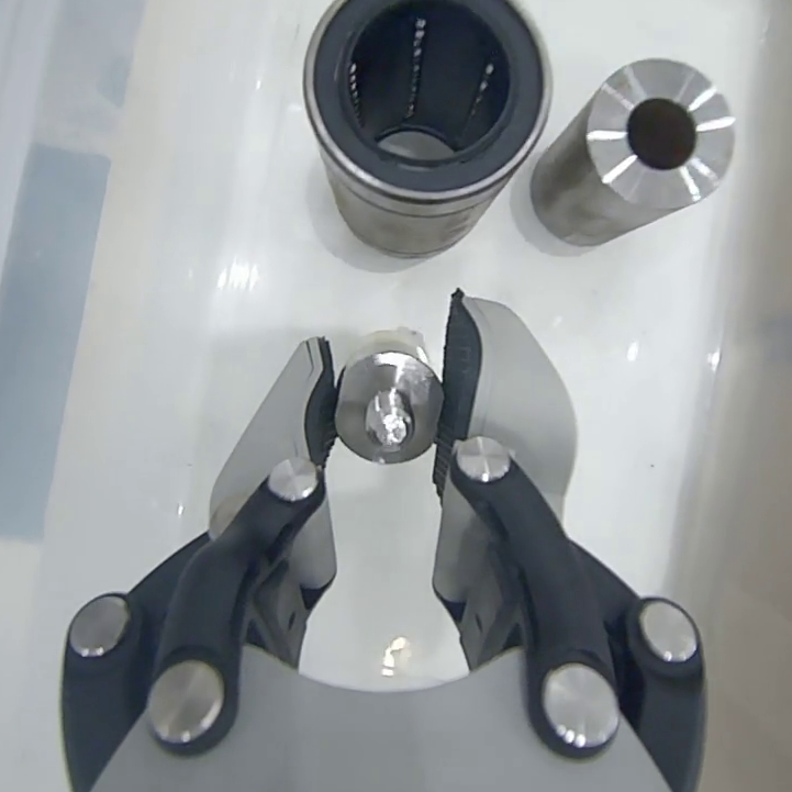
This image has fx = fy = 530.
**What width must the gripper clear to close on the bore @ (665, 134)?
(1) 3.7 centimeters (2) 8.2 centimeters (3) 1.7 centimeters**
(3)

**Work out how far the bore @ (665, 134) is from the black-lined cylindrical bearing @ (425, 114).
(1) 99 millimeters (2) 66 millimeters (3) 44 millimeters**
(2)

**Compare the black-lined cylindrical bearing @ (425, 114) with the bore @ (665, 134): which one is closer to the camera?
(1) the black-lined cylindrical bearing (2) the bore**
(2)

